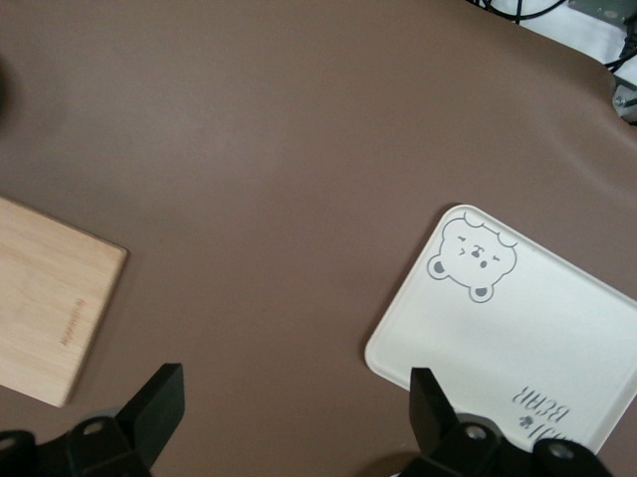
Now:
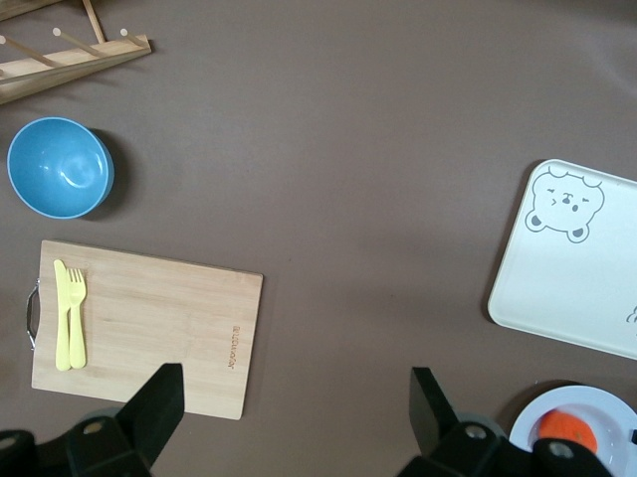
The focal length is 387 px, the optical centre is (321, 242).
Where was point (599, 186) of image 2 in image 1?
[514, 247]
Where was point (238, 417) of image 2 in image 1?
[58, 404]
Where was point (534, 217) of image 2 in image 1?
[438, 263]
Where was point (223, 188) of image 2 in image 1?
[106, 144]
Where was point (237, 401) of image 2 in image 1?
[60, 385]
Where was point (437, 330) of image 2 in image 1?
[305, 360]
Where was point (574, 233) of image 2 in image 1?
[477, 291]
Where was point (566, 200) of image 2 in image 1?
[476, 253]
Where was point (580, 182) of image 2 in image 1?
[495, 238]
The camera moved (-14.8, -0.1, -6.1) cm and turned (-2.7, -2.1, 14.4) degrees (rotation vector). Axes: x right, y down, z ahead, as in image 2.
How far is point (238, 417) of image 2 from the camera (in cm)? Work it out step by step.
In image 1: (58, 404)
Lens distortion: small
Without the rotation = (58, 404) rotated by (2.7, 2.1, -14.4) degrees = (127, 435)
Disparity in x = 127 - 238 = -111 px
Pixels from centre = 127 - 321 = -194 px
Depth = (focal length * move right - pixels from centre * move ahead) / disparity = (387 * (-14.8) - (-194) * (-6.1)) / (-111) = (-5727.6 - 1183.4) / (-111) = -6911 / (-111) = 62.3 cm
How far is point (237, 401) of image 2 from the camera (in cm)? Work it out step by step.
In image 1: (60, 385)
Lens distortion: small
Without the rotation = (60, 385) rotated by (2.7, 2.1, -14.4) degrees = (124, 418)
Disparity in x = 124 - 237 = -113 px
Pixels from centre = 124 - 321 = -197 px
Depth = (focal length * move right - pixels from centre * move ahead) / disparity = (387 * (-14.8) - (-197) * (-6.1)) / (-113) = (-5727.6 - 1201.7) / (-113) = -6929.3 / (-113) = 61.3 cm
